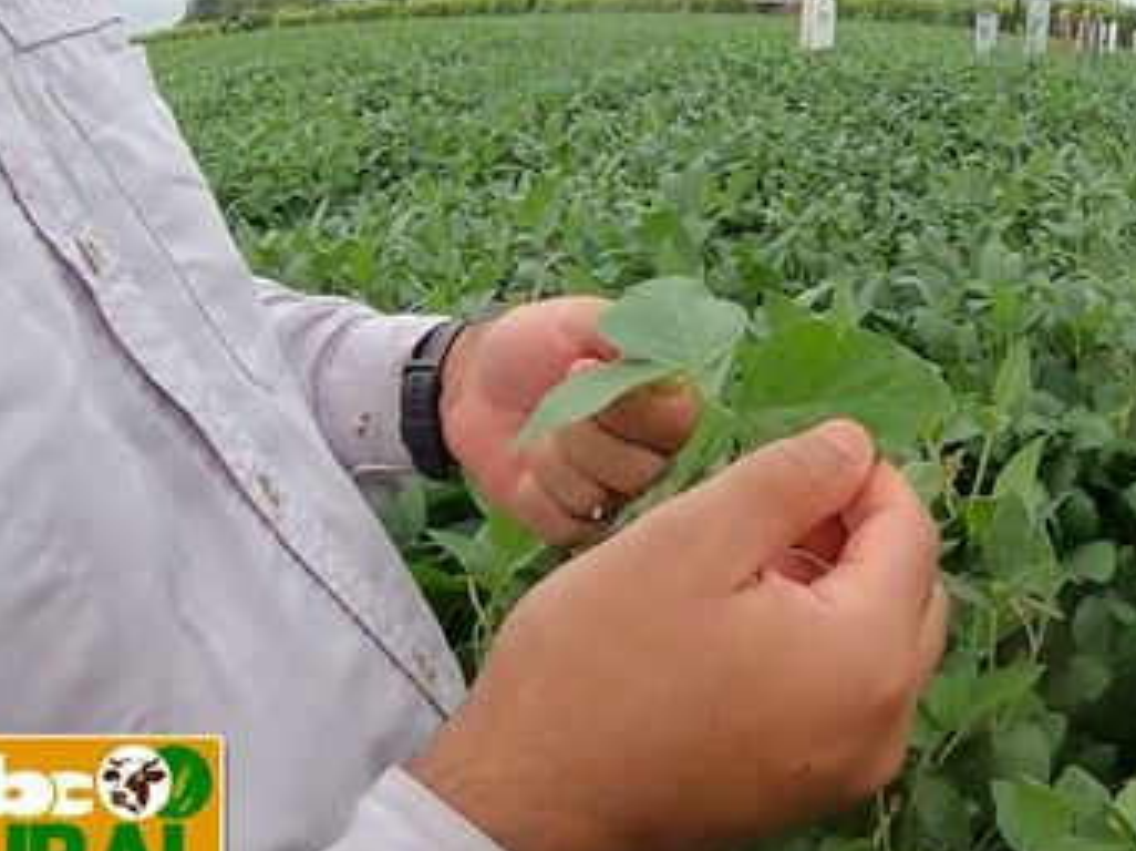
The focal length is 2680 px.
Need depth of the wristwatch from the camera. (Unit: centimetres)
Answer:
106.7 cm
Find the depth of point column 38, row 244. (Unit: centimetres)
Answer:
101.7 cm
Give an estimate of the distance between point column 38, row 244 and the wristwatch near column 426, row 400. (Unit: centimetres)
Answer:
16.1 cm
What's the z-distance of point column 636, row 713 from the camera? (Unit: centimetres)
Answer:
98.7 cm
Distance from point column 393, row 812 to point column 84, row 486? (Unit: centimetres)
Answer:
16.9 cm
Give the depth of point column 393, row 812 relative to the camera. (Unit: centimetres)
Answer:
99.0 cm
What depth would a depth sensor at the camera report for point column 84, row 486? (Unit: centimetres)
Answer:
100.5 cm
